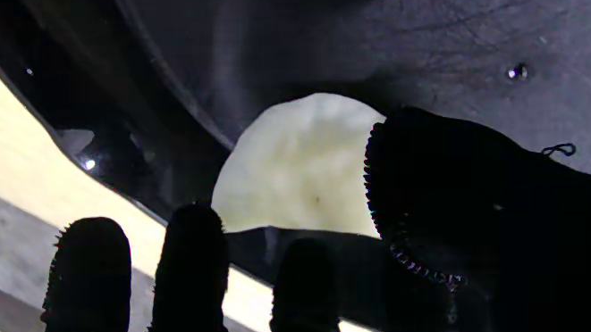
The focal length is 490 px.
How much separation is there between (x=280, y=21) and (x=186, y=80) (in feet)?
0.135

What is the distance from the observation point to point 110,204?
27.4 cm

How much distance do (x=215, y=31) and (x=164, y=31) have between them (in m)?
0.015

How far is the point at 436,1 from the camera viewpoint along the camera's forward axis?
0.098 m

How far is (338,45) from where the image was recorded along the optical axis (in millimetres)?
115

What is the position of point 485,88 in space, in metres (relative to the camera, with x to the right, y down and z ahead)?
(0.042, -0.017, 0.112)

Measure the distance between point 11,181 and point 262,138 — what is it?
0.234m

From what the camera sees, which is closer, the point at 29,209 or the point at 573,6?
the point at 573,6

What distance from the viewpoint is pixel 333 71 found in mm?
122

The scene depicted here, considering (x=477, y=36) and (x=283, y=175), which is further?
(x=283, y=175)

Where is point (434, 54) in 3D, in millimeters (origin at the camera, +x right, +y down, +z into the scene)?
(30, -24, 109)

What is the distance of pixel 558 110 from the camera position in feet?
0.361

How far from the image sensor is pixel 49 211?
12.83 inches

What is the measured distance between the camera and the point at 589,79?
0.332ft

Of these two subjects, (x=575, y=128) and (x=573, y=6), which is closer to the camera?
(x=573, y=6)

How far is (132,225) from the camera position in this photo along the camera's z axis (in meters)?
0.294

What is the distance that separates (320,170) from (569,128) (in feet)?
0.193

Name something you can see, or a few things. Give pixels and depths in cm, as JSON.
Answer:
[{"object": "dumpling", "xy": [299, 164], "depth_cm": 13.1}]
